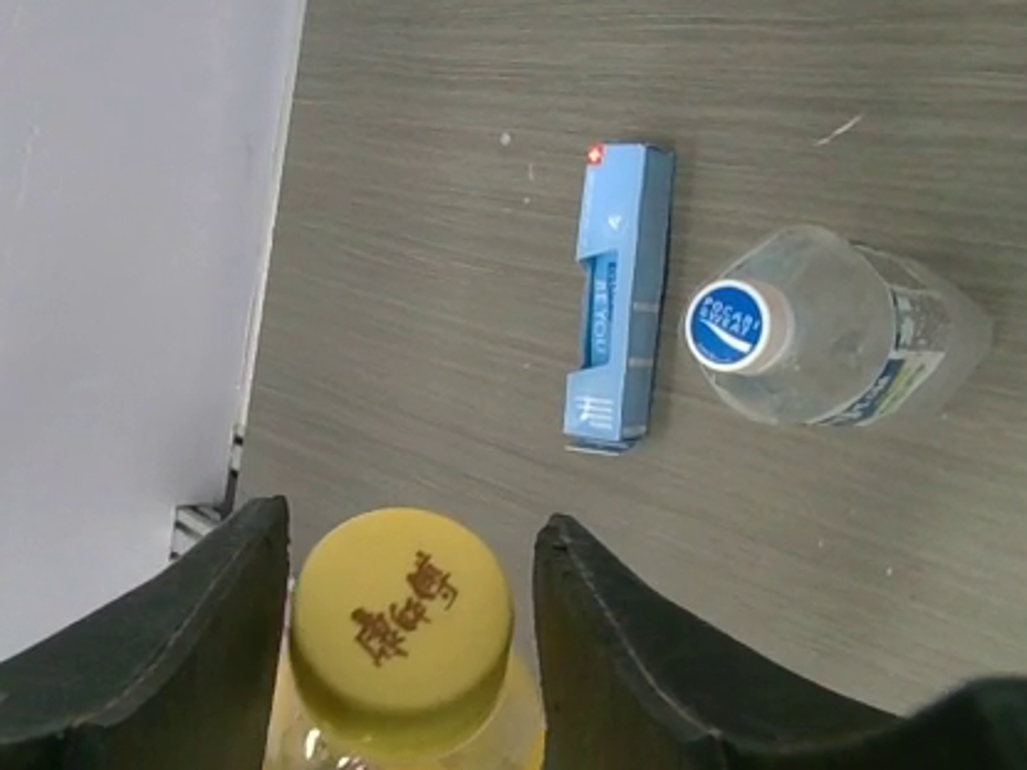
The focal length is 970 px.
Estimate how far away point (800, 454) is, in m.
0.489
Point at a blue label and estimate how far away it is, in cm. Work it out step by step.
Location: (726, 325)
Endpoints: (726, 283), (726, 365)
Apparent span = 365 − 283 = 82 px
Real span ≈ 2.6 cm
Distance = focal length × real span / apparent span = 970 × 2.6 / 82 = 30.8 cm
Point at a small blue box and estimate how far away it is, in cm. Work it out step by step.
Location: (622, 251)
Endpoints: (605, 452), (631, 143)
Apparent span = √((631 − 605)² + (452 − 143)²) = 310 px
Real span ≈ 16.6 cm
Distance = focal length × real span / apparent span = 970 × 16.6 / 310 = 51.9 cm
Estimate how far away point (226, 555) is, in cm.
11.8
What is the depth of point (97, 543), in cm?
82.5
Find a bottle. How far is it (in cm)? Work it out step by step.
Location: (825, 328)
Endpoints: (804, 421), (865, 248)
Apparent span = √((865 − 804)² + (421 − 248)²) = 183 px
Real span ≈ 6.2 cm
Distance = focal length × real span / apparent span = 970 × 6.2 / 183 = 32.9 cm
